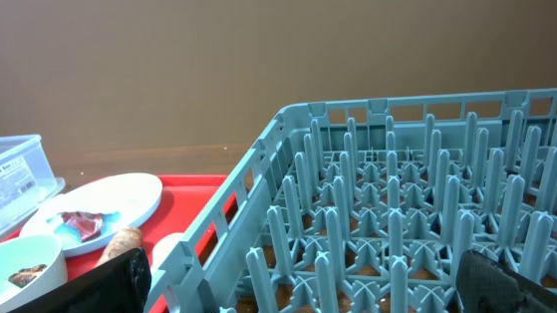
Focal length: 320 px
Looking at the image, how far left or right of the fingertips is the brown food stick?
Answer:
left: 20.9cm
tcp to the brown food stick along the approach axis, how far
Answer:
22.8cm
